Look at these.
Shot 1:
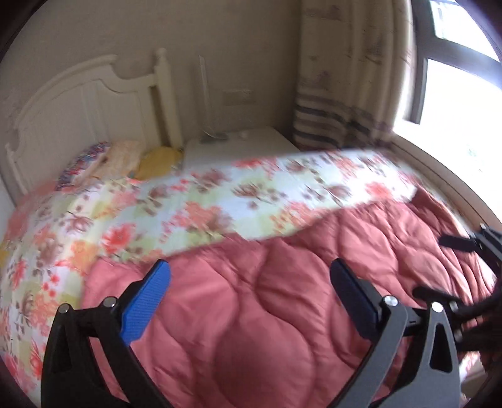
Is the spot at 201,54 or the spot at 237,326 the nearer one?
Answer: The spot at 237,326.
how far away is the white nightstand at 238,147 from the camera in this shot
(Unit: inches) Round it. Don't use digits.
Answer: Thirty-five inches.
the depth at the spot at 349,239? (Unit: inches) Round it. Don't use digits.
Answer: Eight inches.
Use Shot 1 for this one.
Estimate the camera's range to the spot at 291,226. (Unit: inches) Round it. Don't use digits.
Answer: Twelve inches.
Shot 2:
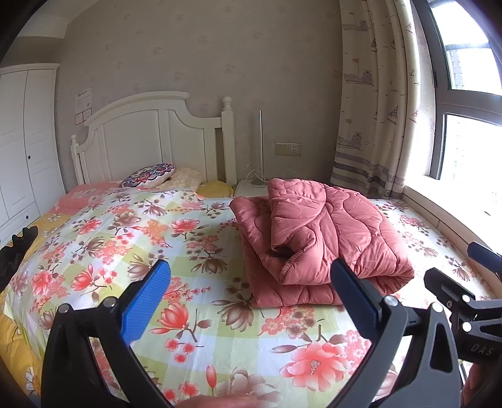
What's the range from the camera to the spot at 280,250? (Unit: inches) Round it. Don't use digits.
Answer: Ten inches.
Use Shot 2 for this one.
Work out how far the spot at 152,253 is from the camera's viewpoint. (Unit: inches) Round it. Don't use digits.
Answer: Fifteen inches.
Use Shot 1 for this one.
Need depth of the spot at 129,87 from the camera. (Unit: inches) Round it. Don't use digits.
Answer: Twenty-eight inches.
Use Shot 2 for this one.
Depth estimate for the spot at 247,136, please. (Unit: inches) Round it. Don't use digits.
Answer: Forty-seven inches.
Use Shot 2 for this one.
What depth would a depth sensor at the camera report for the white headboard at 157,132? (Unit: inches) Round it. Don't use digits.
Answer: Forty-six inches.
